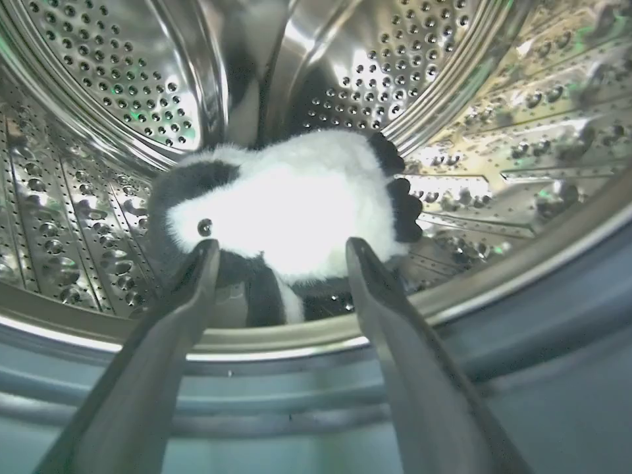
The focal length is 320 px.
Prompt: Estimate how far the point at x=359, y=436 lies from the point at x=212, y=387 in the physical scene. I need it in metres. Format: JSON
Response: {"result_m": 0.065}

Prompt: Tell me how far into the scene the point at x=301, y=397 sits, measured from the camera. I need it in metres. Format: JSON
Response: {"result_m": 0.134}

Prompt: Kindly provide the distance between the point at x=541, y=371 and the point at x=22, y=438. I need it in metres. Format: JSON
Response: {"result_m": 0.181}

Prompt: Checking: how far is the point at x=324, y=436 from my camera right now? I need it in metres. Format: JSON
Response: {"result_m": 0.122}

Prompt: From the camera, how far is the point at x=212, y=387? I need it in metres. Format: JSON
Response: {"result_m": 0.140}

Prompt: Calculate the distance from the point at x=301, y=397 to the point at x=324, y=436. I need it in metres. Format: JSON
Response: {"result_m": 0.017}

Prompt: Compute the depth of the point at x=541, y=371 in camera coordinates. I need it in metres. Format: JSON
Response: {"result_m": 0.106}

